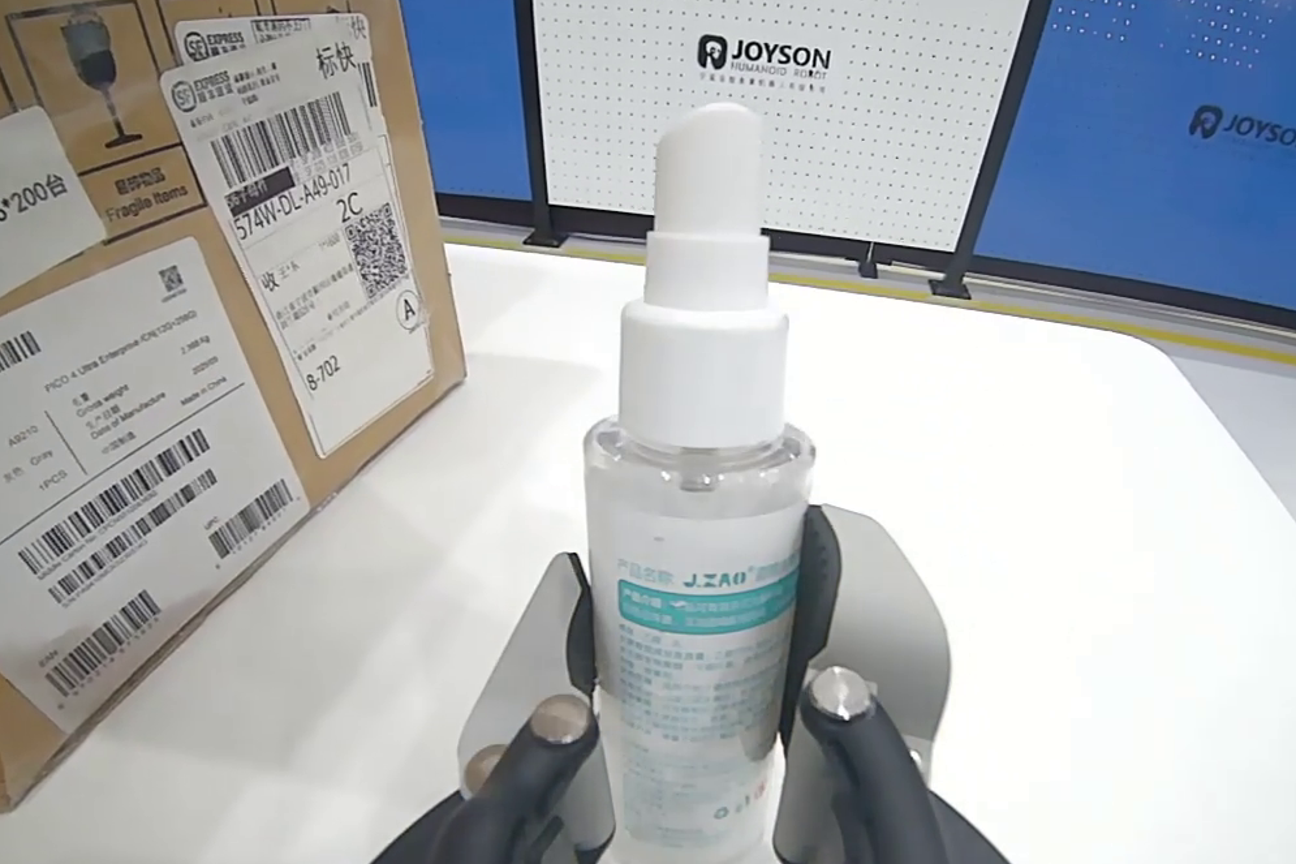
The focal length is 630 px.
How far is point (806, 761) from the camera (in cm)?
8.3
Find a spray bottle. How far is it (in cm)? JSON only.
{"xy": [700, 475], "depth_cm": 9.1}
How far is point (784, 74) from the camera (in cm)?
193.2
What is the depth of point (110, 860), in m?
0.14
